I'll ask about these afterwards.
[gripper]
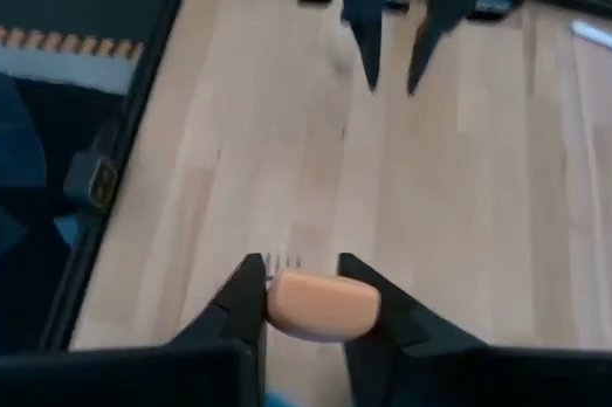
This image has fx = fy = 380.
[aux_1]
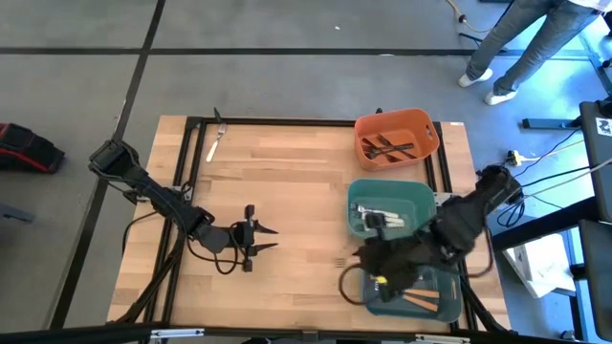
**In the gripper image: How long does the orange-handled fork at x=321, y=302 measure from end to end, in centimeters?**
2.1

